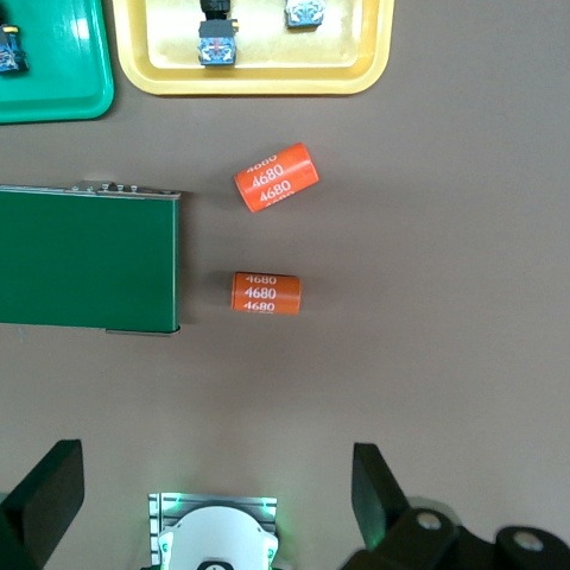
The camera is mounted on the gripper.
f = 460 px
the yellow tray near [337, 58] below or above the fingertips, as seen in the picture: above
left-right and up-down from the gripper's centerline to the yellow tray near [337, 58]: 10.2 cm to the right; 25.8 cm up
